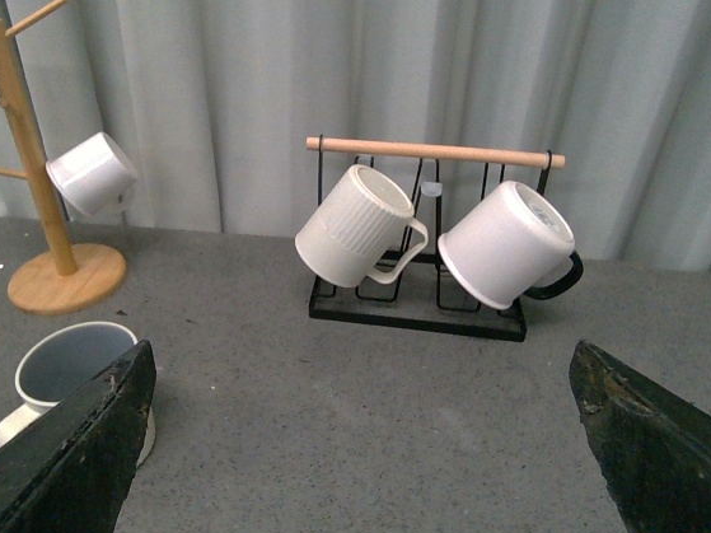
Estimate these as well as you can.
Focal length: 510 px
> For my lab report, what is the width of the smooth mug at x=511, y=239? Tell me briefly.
I'd estimate 11.1 cm.
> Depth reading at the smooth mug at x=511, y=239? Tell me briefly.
Somewhere near 43.3 cm.
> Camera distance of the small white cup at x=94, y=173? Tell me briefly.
52.3 cm or so.
